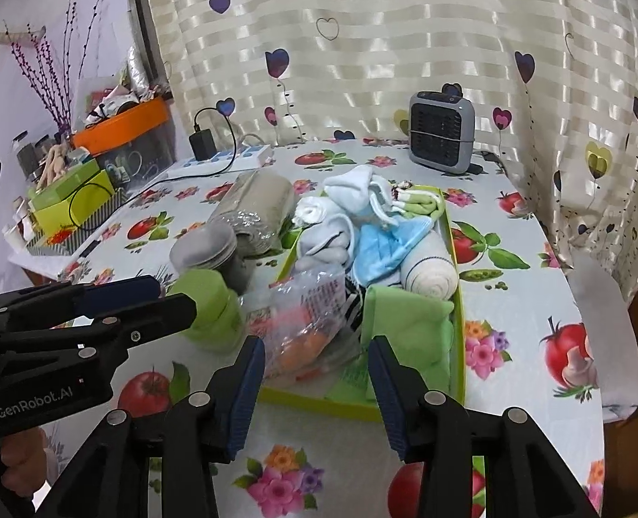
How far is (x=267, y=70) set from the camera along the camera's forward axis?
0.44m

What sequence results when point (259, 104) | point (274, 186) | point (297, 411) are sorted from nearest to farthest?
point (297, 411) < point (274, 186) < point (259, 104)

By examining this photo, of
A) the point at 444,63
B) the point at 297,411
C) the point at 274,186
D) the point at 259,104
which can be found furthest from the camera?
the point at 259,104

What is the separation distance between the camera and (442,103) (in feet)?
1.04

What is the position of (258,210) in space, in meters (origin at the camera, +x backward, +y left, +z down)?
(-0.255, 0.055, -0.044)

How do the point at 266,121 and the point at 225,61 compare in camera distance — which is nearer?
the point at 225,61

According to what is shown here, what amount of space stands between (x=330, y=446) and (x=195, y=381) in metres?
0.11

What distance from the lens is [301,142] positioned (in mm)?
547

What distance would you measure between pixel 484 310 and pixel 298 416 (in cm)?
15.7

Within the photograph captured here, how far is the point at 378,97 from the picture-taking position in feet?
1.45

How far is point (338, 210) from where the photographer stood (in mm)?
226

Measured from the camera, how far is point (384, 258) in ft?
0.67

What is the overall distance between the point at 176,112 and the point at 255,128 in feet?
0.72

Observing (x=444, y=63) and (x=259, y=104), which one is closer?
(x=444, y=63)

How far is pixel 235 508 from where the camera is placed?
11.1 cm

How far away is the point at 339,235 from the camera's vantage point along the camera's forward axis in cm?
21.1

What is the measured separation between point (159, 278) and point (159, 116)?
0.47m

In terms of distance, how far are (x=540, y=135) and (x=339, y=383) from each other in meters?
0.47

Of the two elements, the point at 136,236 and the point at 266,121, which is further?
the point at 266,121

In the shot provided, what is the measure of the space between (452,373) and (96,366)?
175 millimetres

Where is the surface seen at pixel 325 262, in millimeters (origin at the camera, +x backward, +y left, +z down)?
(-208, -4, 3)

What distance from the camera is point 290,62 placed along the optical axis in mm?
418

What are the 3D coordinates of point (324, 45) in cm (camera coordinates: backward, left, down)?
(-38.5, -1.1, -35.9)
